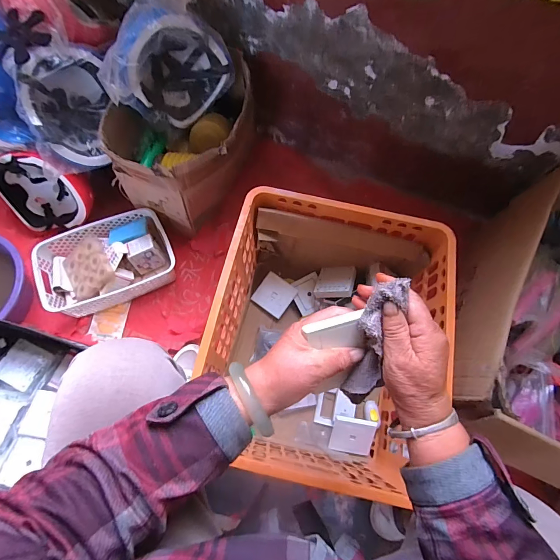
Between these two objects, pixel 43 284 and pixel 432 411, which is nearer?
pixel 432 411

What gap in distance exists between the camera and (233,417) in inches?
11.35

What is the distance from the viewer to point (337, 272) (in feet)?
2.690

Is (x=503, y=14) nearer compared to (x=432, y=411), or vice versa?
(x=432, y=411)

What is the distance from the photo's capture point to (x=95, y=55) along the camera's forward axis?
0.710 metres

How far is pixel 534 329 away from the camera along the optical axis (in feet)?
2.058

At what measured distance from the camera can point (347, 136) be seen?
92.6cm

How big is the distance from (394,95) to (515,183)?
1.251 feet

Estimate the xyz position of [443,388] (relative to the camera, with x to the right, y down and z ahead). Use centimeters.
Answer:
(14.1, 9.4, 28.8)

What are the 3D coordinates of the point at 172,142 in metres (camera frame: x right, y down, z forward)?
(-0.255, -0.325, 0.792)

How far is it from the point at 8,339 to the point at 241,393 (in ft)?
2.235

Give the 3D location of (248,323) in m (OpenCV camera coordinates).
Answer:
(-0.078, 0.108, 0.818)

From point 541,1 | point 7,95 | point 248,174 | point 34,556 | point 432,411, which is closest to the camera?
point 34,556

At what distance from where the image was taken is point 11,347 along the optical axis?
28.43 inches

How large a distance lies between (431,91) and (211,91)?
19.49 inches

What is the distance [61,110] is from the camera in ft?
2.530

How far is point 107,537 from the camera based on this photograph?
0.823 feet

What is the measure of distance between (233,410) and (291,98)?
84.2 centimetres

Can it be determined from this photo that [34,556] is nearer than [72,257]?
Yes

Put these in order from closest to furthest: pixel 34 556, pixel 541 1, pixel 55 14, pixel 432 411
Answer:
pixel 34 556 < pixel 432 411 < pixel 541 1 < pixel 55 14

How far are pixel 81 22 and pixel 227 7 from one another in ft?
0.990

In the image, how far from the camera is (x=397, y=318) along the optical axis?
300 mm

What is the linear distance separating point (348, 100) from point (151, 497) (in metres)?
0.870
